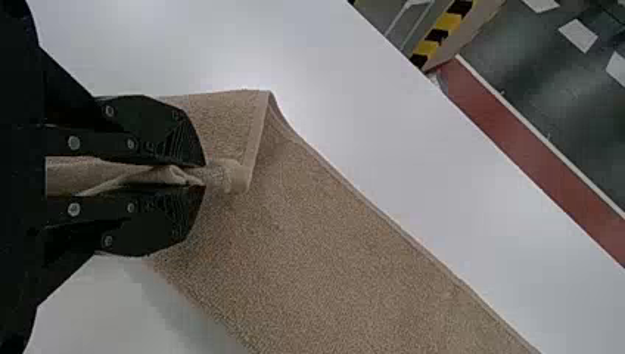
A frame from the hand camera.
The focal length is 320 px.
What is the direct line distance between the spot at pixel (307, 289) and the spot at pixel (407, 224) (cm)?
=> 13.1 cm
Compare the depth of the spot at pixel (289, 145) and the spot at pixel (307, 289). Which is farther?
=> the spot at pixel (289, 145)
What margin of depth does the spot at pixel (600, 19) have over the spot at pixel (568, 245) (cm)?
=> 681.2 cm
The spot at pixel (407, 224) vs the spot at pixel (501, 205): is the first one farther from the camera? (Y/N)
=> N
Tell me the distance from the camera to the spot at pixel (263, 61). [cm]
=> 35.1 cm
